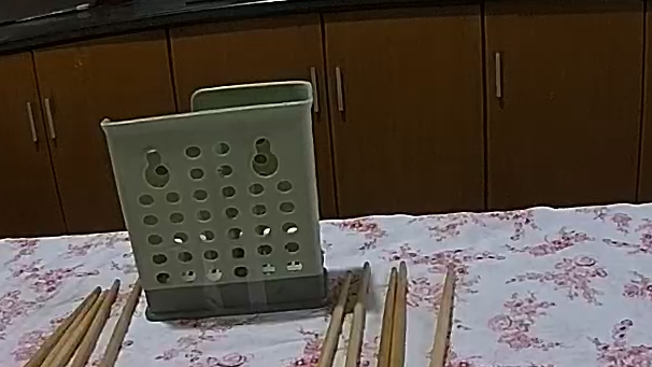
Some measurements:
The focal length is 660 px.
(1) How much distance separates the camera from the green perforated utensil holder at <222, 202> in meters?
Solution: 0.407 m
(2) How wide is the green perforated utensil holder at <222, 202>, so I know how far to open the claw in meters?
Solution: 0.127 m
